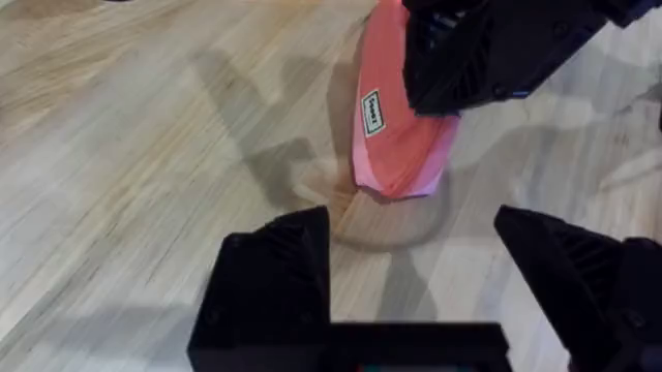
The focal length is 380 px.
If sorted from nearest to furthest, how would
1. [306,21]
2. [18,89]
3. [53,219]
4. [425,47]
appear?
[425,47]
[53,219]
[18,89]
[306,21]

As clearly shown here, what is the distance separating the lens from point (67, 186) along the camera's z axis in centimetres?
26.5

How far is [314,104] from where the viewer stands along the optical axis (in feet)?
1.144

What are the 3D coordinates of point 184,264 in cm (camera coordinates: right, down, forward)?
(-10.2, 5.3, 26.9)

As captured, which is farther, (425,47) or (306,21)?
(306,21)

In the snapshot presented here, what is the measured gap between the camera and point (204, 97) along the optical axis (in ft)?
1.049

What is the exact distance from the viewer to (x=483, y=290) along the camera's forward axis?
331 mm

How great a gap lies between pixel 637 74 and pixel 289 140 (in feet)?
1.669

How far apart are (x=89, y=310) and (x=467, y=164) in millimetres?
337

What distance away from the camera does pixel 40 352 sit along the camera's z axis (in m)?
0.229

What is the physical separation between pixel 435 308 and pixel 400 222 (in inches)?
3.00

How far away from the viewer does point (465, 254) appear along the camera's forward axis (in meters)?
0.338

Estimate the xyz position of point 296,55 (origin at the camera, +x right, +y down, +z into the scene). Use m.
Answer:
(-0.031, -0.130, 0.363)

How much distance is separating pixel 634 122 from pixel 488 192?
269mm

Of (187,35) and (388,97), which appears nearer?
(388,97)

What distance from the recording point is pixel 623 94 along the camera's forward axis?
19.34 inches

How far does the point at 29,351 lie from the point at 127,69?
213mm

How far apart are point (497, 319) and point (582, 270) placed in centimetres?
22.2

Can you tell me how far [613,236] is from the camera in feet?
1.307

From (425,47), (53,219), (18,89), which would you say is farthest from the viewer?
(18,89)

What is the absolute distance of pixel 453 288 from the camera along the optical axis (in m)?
0.323

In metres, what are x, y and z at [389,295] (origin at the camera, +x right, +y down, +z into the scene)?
(0.050, 0.085, 0.304)
